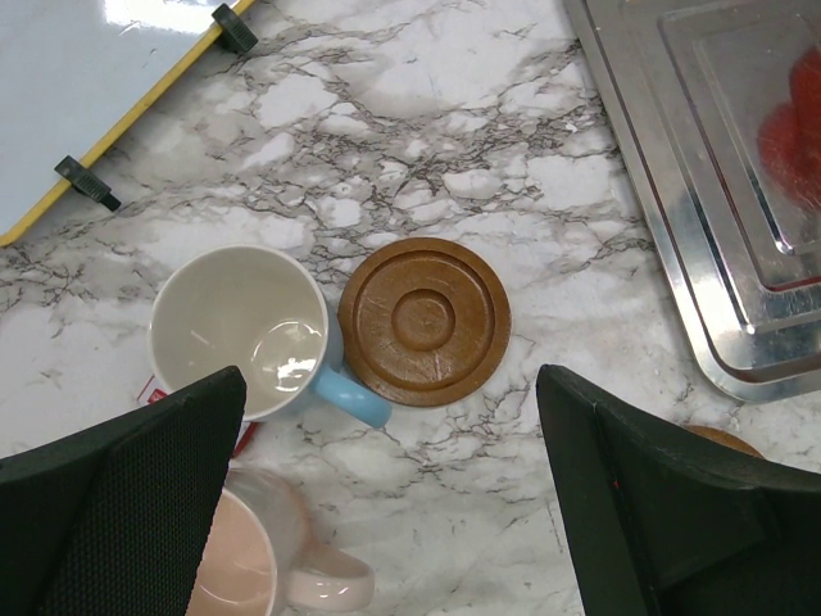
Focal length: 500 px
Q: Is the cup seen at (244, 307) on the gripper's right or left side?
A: left
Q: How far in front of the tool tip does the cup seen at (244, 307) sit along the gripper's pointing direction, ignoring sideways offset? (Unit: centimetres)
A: 10.8 centimeters.
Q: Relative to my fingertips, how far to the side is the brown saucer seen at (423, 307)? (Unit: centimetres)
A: Something like 1.4 centimeters right.
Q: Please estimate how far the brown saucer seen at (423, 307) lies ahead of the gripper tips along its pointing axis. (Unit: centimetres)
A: Estimated 13.0 centimeters.
